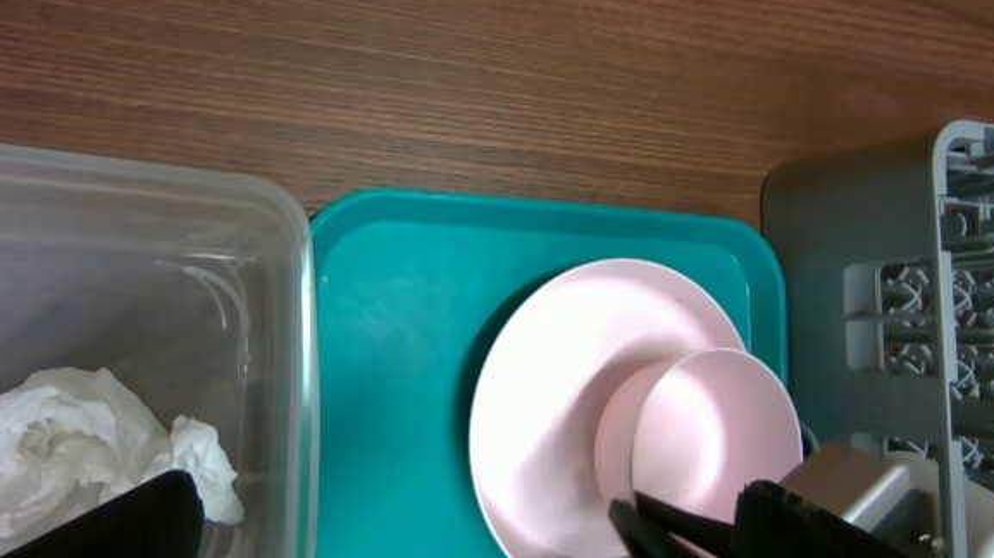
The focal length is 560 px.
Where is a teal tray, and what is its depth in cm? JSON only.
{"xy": [431, 259], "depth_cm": 29.5}
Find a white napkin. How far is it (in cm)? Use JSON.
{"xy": [38, 455], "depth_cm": 19.0}
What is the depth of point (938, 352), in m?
0.280
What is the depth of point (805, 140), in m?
0.393
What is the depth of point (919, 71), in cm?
43.7
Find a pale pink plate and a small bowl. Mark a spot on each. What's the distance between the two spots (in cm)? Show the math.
Pale pink plate: at (619, 317), depth ≈ 32.6 cm
Small bowl: at (700, 433), depth ≈ 33.7 cm
Difference in the image plane ≈ 8.7 cm
Depth difference = 33.7 - 32.6 = 1.1 cm
Distance = sqrt(difference in the image plane^2 + depth difference^2) = sqrt(8.7^2 + 1.1^2) = 8.8 cm
